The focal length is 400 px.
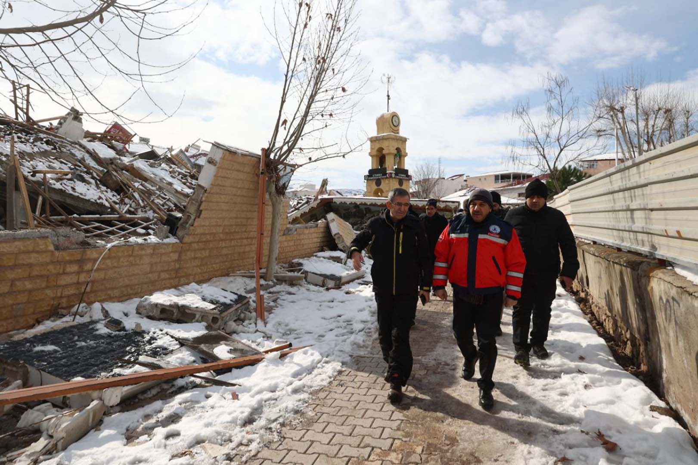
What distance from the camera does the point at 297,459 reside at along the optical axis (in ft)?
8.89

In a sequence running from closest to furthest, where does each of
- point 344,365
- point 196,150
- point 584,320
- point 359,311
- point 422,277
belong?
1. point 422,277
2. point 344,365
3. point 584,320
4. point 359,311
5. point 196,150

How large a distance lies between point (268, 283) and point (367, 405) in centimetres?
533

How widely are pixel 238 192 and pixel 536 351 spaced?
19.5 ft

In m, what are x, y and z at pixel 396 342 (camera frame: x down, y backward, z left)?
(1.01, -3.70, -0.44)

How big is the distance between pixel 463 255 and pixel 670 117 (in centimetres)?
2518

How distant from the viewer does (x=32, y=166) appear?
8961mm

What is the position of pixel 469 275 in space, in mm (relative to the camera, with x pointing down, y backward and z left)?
(375, -3479, -1044)

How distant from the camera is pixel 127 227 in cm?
891

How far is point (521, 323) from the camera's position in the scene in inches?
170

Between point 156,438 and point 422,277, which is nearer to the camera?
point 156,438

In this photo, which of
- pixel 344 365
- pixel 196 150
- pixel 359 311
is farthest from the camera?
pixel 196 150

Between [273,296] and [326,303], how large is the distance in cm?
107

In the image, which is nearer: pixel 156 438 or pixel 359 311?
pixel 156 438

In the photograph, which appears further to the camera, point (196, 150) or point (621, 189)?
point (196, 150)

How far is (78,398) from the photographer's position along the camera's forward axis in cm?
323

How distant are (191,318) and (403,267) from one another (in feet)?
10.2

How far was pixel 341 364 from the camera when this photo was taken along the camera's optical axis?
454cm

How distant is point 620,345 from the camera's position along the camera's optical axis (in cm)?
464

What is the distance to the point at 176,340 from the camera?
4.57 meters

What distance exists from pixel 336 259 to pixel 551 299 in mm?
8062

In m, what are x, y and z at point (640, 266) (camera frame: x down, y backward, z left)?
(0.32, -3.81, -2.77)

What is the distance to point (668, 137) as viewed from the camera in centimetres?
2209
